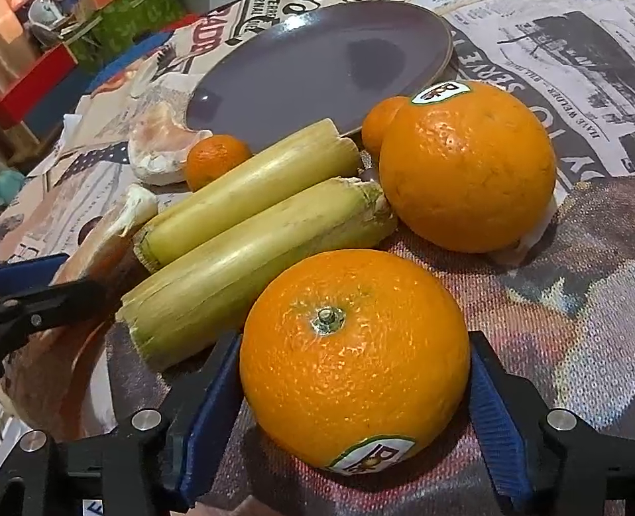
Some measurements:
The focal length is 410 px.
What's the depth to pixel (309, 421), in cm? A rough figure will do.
9 centimeters
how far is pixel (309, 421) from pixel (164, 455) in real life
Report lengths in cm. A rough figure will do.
3 centimeters
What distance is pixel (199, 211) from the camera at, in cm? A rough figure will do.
17 centimeters
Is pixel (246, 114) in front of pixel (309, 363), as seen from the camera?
no
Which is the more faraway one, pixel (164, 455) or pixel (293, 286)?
pixel (293, 286)
